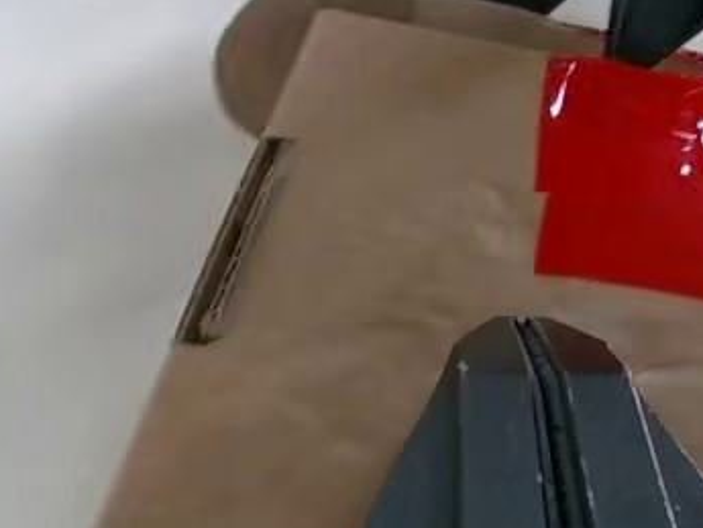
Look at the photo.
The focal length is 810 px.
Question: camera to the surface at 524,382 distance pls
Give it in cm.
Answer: 7.3 cm.

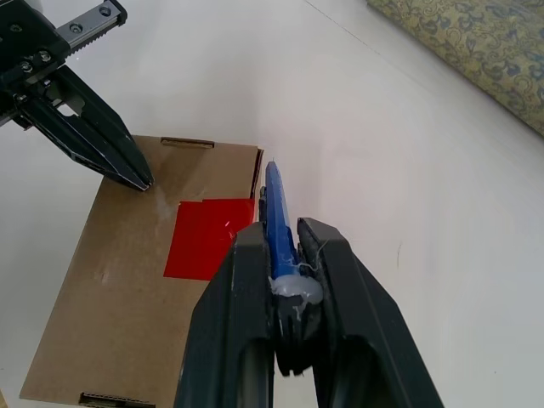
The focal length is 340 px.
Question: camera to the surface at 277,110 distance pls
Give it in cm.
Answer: 29.8 cm.

